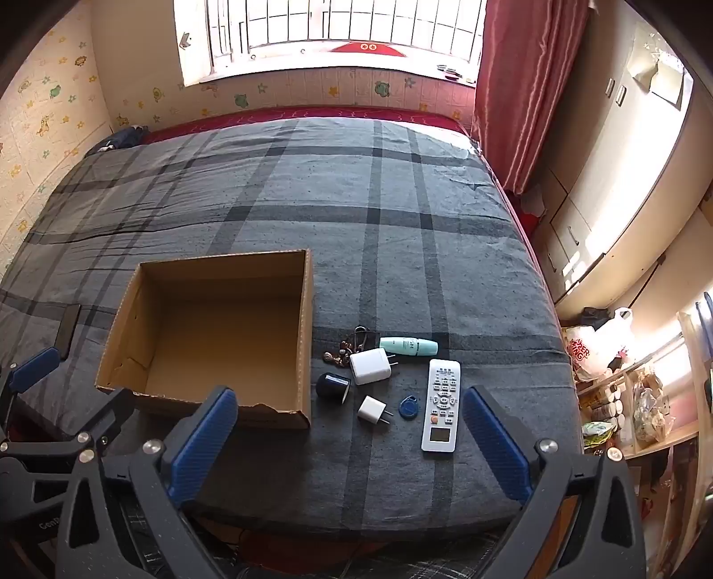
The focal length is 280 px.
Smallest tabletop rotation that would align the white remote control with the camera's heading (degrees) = 7
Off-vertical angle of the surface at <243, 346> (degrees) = 90
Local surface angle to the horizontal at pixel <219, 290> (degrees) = 87
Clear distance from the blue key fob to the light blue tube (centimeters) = 6.3
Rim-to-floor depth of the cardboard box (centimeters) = 11.0
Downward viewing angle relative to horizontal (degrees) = 54
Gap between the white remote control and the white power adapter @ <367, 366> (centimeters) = 5.1
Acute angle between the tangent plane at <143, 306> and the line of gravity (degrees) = 0
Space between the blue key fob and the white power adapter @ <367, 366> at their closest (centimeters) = 3.8
